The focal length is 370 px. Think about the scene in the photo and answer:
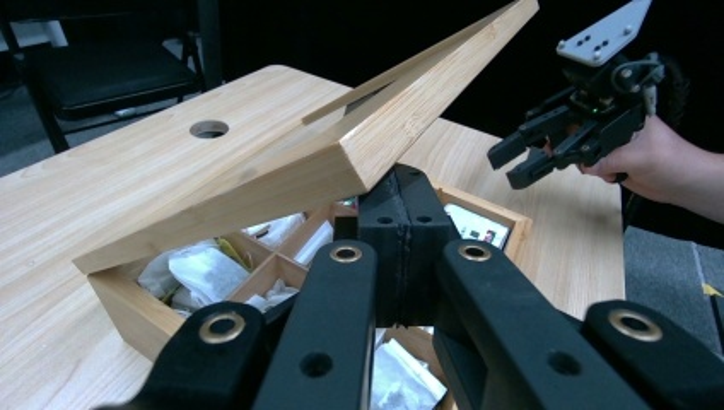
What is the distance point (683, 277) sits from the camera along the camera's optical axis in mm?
1293

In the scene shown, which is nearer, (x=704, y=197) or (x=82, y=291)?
(x=82, y=291)

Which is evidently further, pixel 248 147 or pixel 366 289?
pixel 248 147

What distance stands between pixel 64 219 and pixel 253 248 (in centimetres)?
22.3

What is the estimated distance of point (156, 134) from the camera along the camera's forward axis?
47.3cm

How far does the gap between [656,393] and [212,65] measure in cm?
127.8

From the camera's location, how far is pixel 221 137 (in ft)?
1.587

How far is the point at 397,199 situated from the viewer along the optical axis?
3.88 inches

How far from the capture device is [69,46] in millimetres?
1186

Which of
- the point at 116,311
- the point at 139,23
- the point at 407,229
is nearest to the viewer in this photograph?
the point at 407,229

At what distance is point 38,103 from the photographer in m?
1.009

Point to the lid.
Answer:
(342, 154)

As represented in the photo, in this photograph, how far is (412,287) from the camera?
8.9 centimetres

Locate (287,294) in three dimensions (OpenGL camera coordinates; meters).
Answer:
(-0.049, -0.059, -0.244)

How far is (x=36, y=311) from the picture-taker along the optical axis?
27.5 cm

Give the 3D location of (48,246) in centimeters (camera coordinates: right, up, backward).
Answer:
(-27.4, -3.6, -32.1)

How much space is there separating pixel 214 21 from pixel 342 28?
1.321 feet

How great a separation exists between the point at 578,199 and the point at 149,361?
0.486 meters
